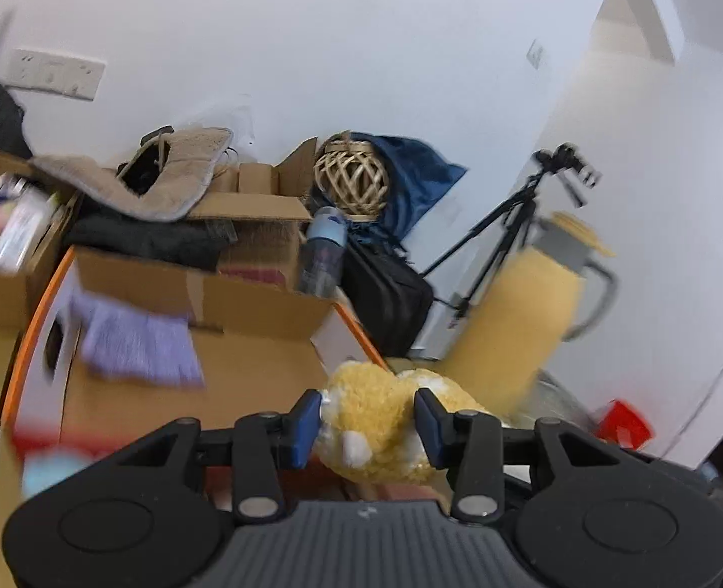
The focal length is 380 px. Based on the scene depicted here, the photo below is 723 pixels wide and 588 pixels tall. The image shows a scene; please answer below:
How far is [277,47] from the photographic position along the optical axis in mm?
733

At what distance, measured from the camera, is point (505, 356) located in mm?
473

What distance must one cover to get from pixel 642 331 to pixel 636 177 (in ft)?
3.012

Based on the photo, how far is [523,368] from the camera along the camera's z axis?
47.2cm

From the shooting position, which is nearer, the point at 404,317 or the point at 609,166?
the point at 404,317

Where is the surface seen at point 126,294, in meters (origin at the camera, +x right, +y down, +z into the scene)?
(-0.248, -0.001, 0.340)

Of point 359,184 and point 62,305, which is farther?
point 359,184

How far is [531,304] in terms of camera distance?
17.86 inches

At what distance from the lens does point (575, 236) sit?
1.435ft

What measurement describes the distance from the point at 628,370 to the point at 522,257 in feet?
5.878

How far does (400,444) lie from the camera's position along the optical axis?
13.8 cm

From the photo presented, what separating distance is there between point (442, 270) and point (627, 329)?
126.4 cm

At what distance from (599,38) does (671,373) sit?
7.745 ft

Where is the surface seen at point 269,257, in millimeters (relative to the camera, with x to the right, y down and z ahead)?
(-145, -59, 581)

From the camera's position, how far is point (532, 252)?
0.475 meters

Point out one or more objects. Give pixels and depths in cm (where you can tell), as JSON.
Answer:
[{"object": "water bottle", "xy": [324, 252]}, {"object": "purple cloth", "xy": [138, 340], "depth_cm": 29.5}, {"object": "open cardboard box", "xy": [211, 297], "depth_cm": 39.5}, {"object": "tripod", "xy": [512, 222], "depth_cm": 102.5}]

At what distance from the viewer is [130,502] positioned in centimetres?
5.2

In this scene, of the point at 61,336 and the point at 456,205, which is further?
the point at 456,205
